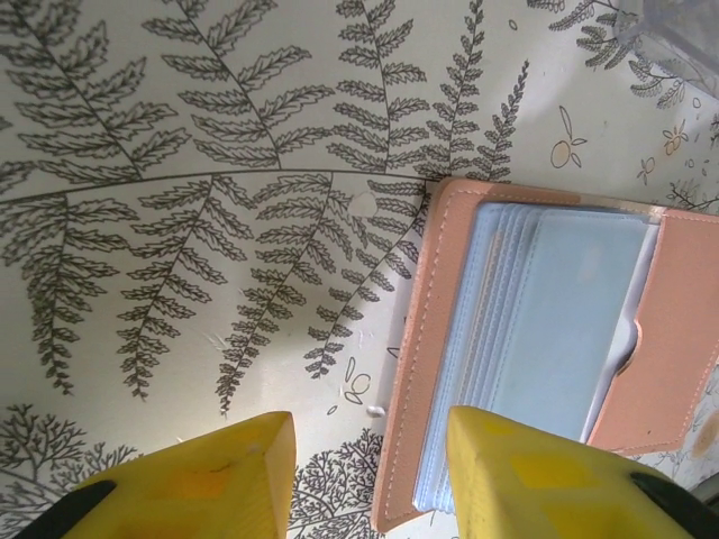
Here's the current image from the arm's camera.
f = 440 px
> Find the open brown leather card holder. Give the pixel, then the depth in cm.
(410, 372), 11.6 cm
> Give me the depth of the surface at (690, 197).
18.0 cm
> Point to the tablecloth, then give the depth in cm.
(203, 225), 8.2 cm
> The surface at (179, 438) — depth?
9.3 cm
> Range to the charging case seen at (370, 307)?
Can't see any charging case
